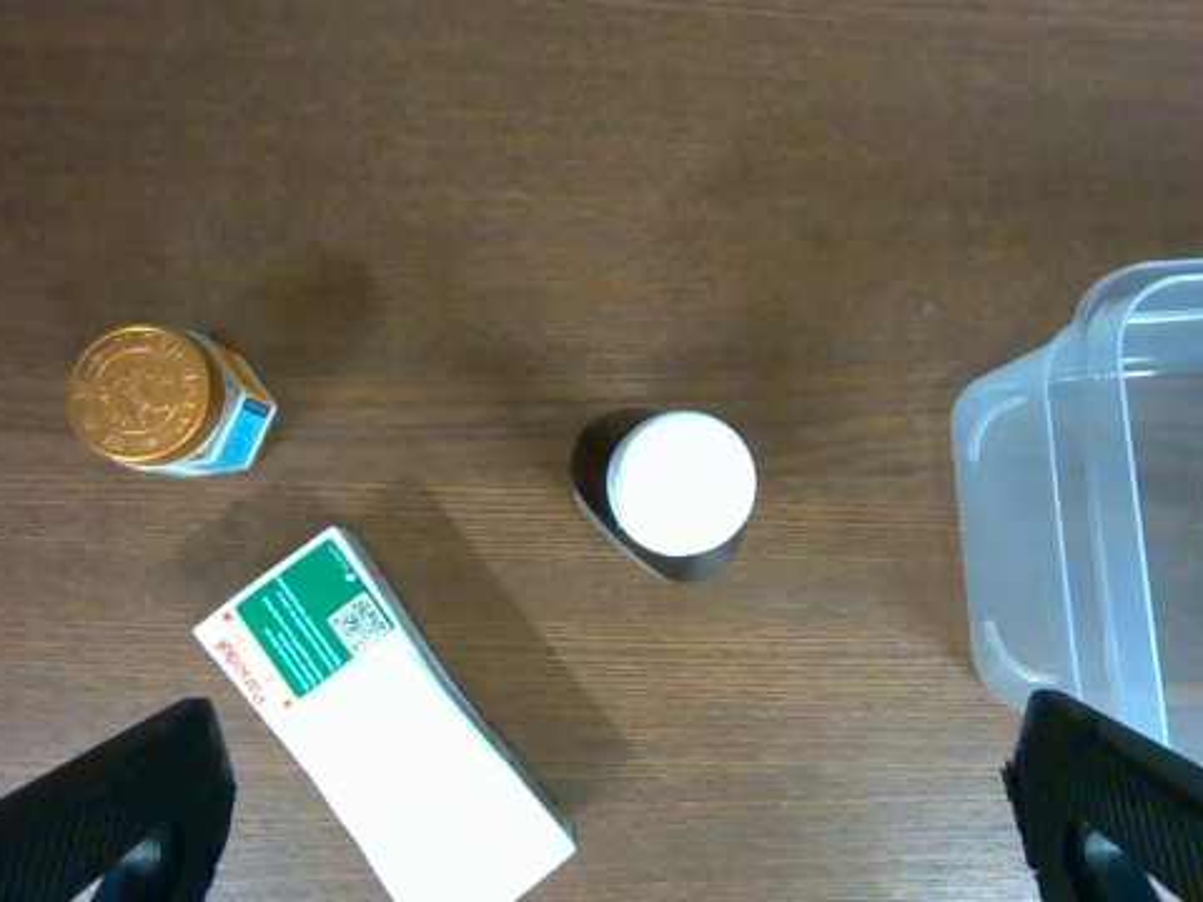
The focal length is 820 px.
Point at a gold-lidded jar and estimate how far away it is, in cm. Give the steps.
Position in the image: (144, 379)
Edge pixels: (74, 377), (220, 414)
Apparent span = sqrt((220 - 74)^2 + (414 - 377)^2) = 151 px
Actual span ≈ 3.9 cm
Distance = focal length * actual span / apparent span = 820 * 3.9 / 151 = 21.2 cm
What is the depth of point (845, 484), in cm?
28.2
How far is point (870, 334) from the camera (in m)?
0.29
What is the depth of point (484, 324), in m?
0.28
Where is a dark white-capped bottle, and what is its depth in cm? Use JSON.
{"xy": [662, 464], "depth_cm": 16.4}
